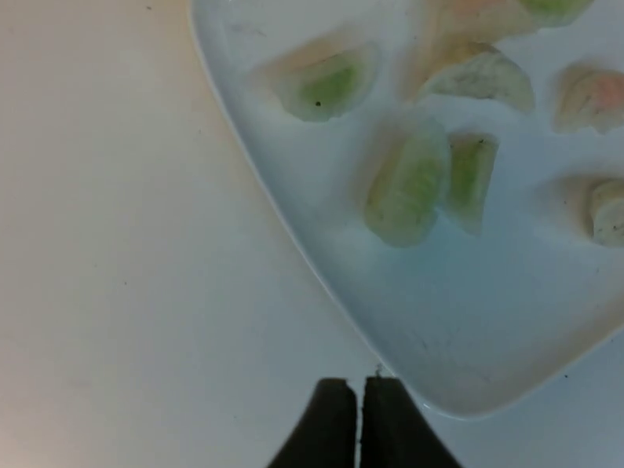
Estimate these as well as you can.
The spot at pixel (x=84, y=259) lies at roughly 285 millimetres from the camera.
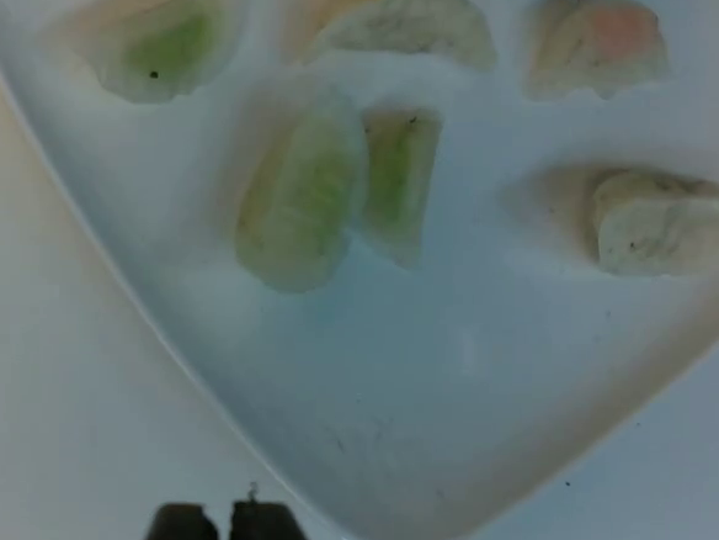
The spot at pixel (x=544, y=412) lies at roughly 341 millimetres from the camera.
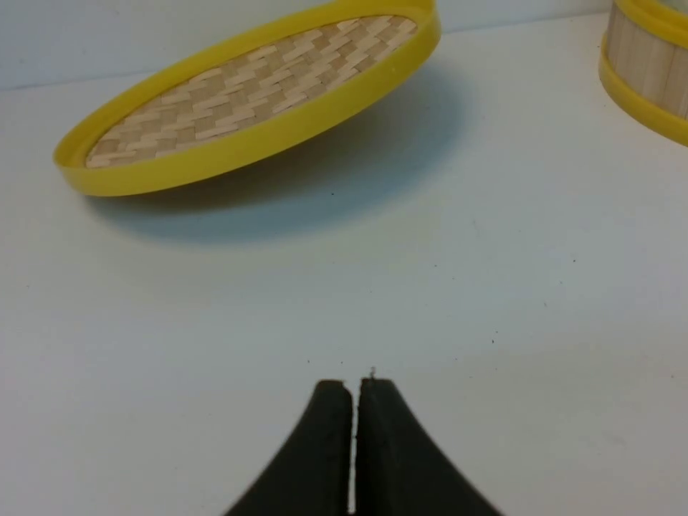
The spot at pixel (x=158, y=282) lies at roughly 336 millimetres from the camera.
